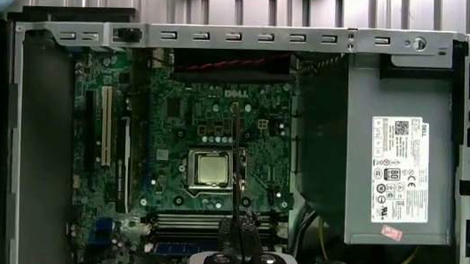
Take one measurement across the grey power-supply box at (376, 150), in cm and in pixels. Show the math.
Real size ≈ 13.6 cm
Edges: (376, 57), (376, 243)
Size in pixels = 243 - 57 = 186 px
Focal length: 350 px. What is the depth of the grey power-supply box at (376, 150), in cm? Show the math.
Depth = focal length × real size / size in pixels = 350 × 13.6 / 186 = 25.6 cm
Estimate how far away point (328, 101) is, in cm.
30.0
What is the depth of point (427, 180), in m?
0.257
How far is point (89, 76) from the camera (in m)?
0.394
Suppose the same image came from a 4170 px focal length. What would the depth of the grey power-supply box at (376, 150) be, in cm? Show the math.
Depth = focal length × real size / size in pixels = 4170 × 13.6 / 186 = 304.9 cm
